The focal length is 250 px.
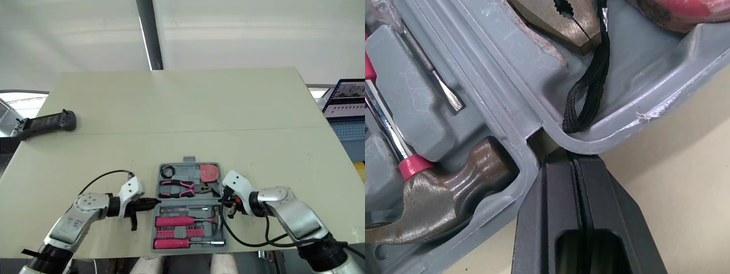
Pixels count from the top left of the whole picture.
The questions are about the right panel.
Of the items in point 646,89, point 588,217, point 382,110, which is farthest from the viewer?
point 382,110

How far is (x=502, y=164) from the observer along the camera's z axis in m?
0.088

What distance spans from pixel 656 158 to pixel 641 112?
0.082 feet

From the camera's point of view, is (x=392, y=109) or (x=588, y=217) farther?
(x=392, y=109)

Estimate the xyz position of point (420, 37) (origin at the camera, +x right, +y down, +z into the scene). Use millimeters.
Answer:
(-56, -44, 107)

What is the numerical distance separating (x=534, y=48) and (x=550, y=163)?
4.3 centimetres

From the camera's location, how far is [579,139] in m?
0.082

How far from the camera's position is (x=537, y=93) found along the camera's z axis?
0.287 feet

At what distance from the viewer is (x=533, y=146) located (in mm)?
93

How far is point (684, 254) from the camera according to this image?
88mm

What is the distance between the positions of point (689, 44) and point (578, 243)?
0.069 meters

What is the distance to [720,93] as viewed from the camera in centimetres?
9.1

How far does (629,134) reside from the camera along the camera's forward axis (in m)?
0.078

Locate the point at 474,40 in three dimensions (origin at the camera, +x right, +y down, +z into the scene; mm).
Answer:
(-29, -38, 98)

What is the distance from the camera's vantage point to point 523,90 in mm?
88

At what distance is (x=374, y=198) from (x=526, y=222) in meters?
0.080

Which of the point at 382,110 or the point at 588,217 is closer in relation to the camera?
the point at 588,217

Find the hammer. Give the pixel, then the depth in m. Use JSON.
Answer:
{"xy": [435, 195], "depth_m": 0.094}
